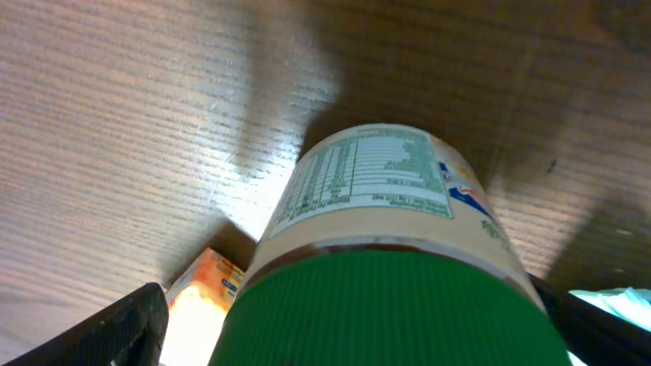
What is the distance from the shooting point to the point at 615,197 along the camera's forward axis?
10.7 centimetres

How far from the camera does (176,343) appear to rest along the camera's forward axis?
0.13 meters

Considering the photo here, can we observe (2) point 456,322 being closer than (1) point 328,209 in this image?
Yes

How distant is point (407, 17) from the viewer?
9.1 centimetres

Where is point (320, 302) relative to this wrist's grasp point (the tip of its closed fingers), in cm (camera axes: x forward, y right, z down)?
(-4.1, 0.0, -1.5)

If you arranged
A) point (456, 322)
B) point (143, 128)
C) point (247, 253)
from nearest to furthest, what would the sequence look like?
point (456, 322) → point (143, 128) → point (247, 253)

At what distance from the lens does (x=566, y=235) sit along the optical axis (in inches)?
4.62

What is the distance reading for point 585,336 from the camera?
0.205 ft

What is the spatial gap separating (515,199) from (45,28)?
168mm

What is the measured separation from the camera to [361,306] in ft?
0.17

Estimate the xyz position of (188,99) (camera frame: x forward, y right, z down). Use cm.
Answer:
(11.3, -4.6, -2.8)

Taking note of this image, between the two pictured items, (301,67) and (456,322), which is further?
(301,67)

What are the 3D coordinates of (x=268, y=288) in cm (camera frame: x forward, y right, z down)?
(6.2, -1.0, 2.0)

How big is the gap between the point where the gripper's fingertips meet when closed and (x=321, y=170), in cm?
3.8

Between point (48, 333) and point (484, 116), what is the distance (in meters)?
0.28

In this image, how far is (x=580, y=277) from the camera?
0.12 metres

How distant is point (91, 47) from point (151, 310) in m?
0.09

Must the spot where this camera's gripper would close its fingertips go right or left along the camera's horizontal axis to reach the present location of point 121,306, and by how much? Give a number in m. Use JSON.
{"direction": "left", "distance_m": 0.047}

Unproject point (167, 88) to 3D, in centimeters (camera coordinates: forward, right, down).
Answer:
(11.2, -5.3, -3.2)

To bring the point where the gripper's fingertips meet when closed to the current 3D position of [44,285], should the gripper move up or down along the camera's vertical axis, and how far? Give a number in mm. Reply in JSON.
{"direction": "down", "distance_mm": 23}

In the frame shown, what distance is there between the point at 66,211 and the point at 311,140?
12.3 cm

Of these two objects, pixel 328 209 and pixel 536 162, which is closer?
pixel 328 209

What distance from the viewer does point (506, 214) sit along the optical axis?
117mm

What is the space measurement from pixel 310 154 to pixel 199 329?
84mm

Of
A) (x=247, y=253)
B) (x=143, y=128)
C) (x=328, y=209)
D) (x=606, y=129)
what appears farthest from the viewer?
(x=247, y=253)

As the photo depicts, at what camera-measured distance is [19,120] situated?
12.9 centimetres
